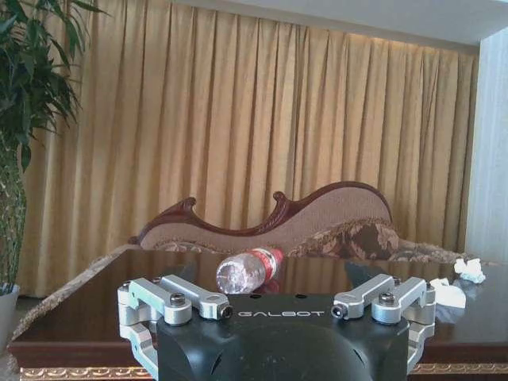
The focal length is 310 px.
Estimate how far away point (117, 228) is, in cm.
237.5
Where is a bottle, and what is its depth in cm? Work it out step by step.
Position in the image: (244, 271)
Edges: (244, 252), (256, 287)
Apparent span = √((256 - 244)² + (287 - 252)²) = 37 px
Real span ≈ 5.7 cm
Distance = focal length · real span / apparent span = 310 · 5.7 / 37 = 47.8 cm
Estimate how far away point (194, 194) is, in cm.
243.6
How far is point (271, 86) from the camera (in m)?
2.50
